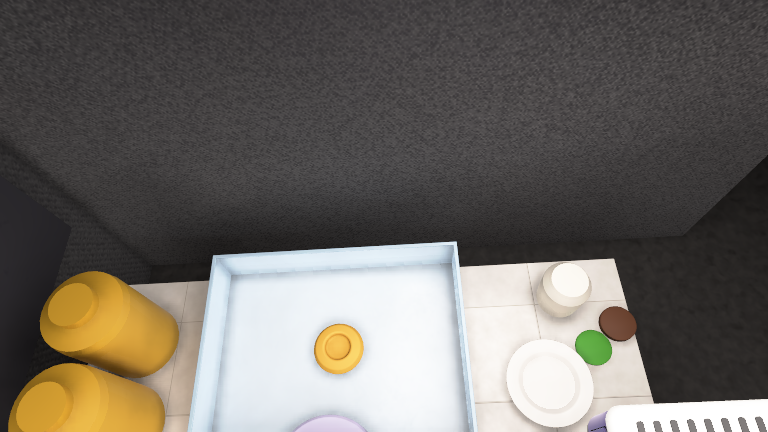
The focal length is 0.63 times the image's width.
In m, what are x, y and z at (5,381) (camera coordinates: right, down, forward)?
(-1.195, 0.522, 1.559)

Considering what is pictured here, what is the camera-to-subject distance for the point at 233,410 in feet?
5.053

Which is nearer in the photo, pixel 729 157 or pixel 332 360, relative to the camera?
pixel 332 360

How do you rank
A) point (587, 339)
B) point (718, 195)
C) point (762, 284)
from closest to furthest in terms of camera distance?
1. point (587, 339)
2. point (718, 195)
3. point (762, 284)

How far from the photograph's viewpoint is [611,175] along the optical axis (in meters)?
2.001

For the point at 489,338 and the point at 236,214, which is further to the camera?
the point at 236,214

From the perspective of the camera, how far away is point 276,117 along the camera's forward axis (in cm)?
162.4

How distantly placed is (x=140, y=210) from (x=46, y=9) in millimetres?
1041

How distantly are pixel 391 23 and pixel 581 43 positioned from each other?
54.2 cm

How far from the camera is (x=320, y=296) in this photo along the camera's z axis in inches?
66.91

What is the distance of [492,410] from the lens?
1499mm

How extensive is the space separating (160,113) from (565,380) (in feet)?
5.019

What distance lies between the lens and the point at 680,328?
2.308m

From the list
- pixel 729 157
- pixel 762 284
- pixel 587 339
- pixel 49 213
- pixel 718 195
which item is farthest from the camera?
pixel 762 284

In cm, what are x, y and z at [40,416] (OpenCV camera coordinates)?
(-82.8, 48.3, 119.0)

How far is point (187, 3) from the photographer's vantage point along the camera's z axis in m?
1.234

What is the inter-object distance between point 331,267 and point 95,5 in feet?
3.333

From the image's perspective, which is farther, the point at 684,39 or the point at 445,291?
the point at 445,291

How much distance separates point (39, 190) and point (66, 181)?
0.094 meters

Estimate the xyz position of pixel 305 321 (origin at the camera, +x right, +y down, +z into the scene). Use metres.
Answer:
(-0.264, 0.355, 1.661)

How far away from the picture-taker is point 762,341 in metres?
2.256

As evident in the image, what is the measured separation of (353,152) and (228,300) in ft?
2.247

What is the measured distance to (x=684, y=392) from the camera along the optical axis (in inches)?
85.69
